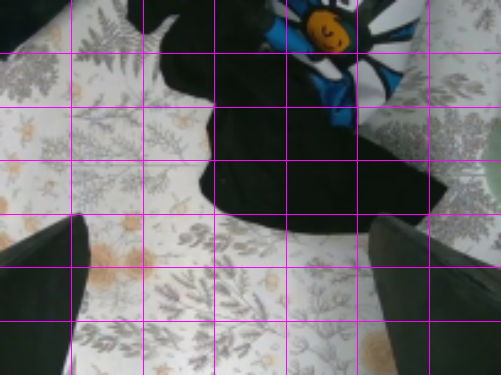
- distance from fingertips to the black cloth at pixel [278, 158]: 22.4cm.
